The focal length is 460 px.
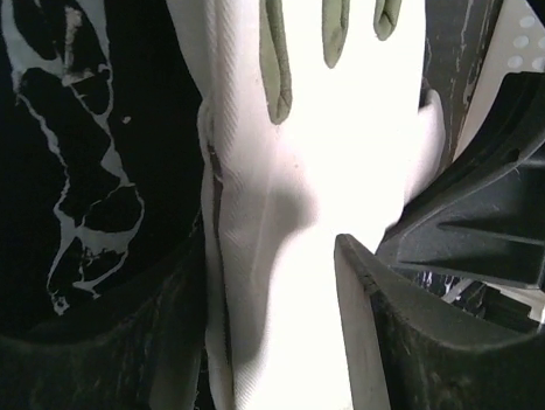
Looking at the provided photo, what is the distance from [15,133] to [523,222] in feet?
0.715

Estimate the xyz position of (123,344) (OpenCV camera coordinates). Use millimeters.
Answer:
(-22, 20, 67)

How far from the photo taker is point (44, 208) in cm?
11.0

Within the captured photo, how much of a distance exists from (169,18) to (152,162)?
0.040 metres

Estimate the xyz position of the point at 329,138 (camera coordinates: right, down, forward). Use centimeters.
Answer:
(1.9, -2.2, 15.3)

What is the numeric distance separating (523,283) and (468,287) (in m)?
0.263

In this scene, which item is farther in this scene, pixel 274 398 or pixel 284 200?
pixel 274 398

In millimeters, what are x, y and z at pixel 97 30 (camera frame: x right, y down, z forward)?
(-42, -41, 107)

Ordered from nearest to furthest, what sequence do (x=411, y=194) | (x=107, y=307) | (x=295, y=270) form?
(x=107, y=307), (x=295, y=270), (x=411, y=194)

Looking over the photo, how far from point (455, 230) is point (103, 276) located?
0.168 metres

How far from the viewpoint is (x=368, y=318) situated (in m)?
0.099

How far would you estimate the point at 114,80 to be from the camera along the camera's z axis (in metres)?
0.114

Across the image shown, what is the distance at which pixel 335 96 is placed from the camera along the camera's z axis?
0.148 m

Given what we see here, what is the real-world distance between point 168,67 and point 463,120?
260 mm

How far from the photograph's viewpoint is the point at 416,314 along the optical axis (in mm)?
81

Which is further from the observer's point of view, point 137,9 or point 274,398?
point 274,398

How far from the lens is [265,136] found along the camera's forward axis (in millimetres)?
120

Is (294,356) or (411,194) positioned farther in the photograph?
(411,194)

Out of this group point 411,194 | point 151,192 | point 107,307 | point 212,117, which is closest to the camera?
point 107,307

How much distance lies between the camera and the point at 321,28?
131 millimetres

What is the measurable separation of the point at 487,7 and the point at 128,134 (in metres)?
0.288

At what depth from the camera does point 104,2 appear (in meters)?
0.106

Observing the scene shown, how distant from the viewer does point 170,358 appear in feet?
0.313
